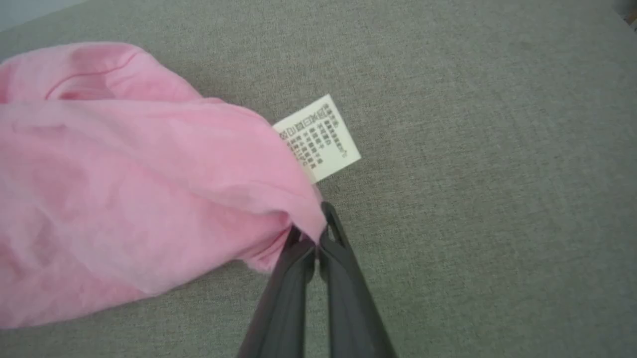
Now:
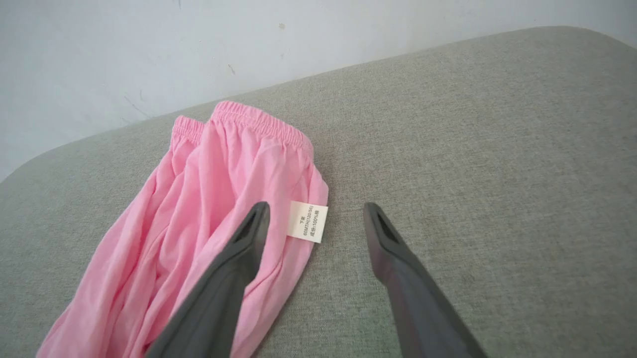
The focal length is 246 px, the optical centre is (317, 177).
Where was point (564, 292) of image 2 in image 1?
[418, 195]
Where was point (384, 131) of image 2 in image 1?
[273, 35]
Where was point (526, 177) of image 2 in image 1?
[407, 85]
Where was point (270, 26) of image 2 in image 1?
out of view
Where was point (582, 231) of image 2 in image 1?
[447, 138]
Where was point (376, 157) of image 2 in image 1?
[260, 66]
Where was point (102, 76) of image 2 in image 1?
out of view
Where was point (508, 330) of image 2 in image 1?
[363, 232]
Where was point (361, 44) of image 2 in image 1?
out of view
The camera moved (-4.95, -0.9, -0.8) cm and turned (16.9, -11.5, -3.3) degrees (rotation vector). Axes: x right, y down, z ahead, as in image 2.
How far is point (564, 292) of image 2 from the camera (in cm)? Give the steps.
Match in image 1: (418, 195)
Lens distortion: too large to triangulate
Depth ≈ 12.2 cm
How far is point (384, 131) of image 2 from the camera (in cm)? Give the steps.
Match in image 1: (273, 35)
Lens distortion: small
Corrected for the turn = (273, 35) rotated by (-16.9, 11.5, 3.3) degrees = (331, 120)
Parallax in x = 331 − 384 = -53 px
Pixels from centre = 331 − 317 = 14 px
Depth = (focal length × move right − pixels from centre × move ahead) / parallax = (246 × (-4.95) − 14 × (-0.8)) / (-53) = (-1217.7 − (-11.2)) / (-53) = -1206.5 / (-53) = 22.8 cm
